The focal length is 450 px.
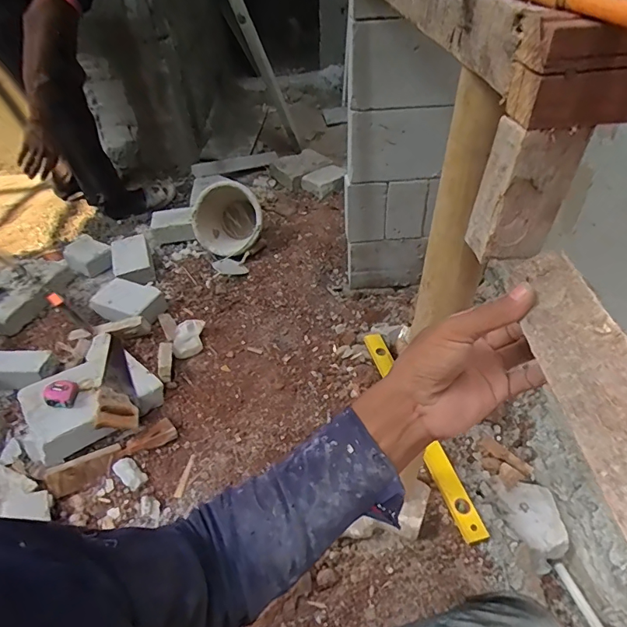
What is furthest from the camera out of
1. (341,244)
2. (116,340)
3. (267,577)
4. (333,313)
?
(341,244)

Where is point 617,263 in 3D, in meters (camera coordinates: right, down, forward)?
(0.590, -0.097, 0.868)

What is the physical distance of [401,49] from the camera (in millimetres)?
994

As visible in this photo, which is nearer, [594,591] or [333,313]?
[594,591]

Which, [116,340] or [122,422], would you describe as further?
[116,340]

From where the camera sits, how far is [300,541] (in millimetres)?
351

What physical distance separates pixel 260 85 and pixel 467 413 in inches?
105.58

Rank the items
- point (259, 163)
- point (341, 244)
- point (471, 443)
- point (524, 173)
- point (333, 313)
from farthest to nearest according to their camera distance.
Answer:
1. point (259, 163)
2. point (341, 244)
3. point (333, 313)
4. point (471, 443)
5. point (524, 173)

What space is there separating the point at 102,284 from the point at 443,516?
1179mm

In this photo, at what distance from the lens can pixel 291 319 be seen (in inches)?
53.56

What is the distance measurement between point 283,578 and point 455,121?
43.0 centimetres

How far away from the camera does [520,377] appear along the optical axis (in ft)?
1.19

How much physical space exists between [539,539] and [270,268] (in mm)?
1053

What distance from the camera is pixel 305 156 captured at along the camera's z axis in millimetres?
1930

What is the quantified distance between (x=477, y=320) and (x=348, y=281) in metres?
1.20

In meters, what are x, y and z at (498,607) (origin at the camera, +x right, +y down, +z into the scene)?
(0.226, 0.359, 0.546)

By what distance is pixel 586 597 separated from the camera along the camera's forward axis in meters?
0.94

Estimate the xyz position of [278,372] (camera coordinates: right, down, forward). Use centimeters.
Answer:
(-9.4, 16.0, 121.3)

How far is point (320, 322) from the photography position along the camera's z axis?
1.36 meters

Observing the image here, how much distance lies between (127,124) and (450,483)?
1644 mm

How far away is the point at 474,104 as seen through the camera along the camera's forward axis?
0.40 m

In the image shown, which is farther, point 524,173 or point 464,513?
point 464,513

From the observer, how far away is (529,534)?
3.217 ft
